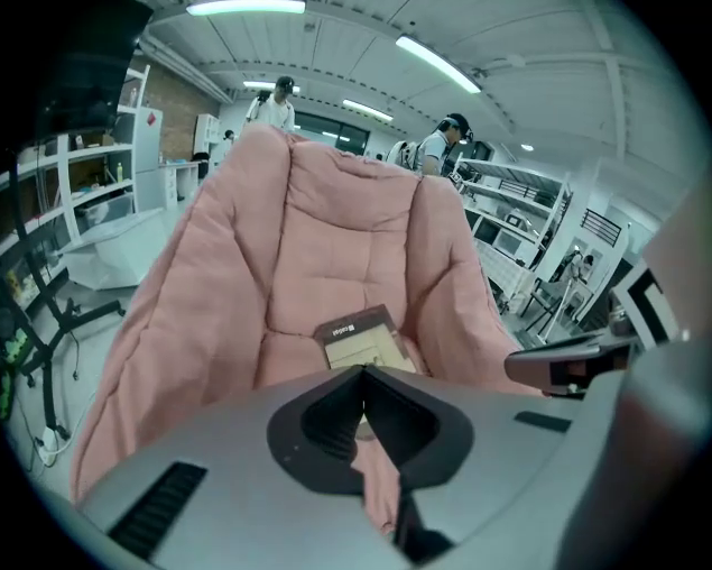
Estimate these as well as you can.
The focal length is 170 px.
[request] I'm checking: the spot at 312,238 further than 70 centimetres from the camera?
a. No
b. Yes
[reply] a.
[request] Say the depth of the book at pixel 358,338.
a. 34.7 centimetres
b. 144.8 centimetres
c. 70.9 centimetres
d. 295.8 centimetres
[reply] a.
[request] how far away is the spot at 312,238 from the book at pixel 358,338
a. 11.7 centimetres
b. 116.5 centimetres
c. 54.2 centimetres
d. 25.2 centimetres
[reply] d.
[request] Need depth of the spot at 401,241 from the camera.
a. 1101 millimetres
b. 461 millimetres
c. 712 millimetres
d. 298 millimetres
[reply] b.
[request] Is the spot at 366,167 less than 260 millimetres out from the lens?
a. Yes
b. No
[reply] b.
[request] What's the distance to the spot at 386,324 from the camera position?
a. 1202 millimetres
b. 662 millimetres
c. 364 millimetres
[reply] c.
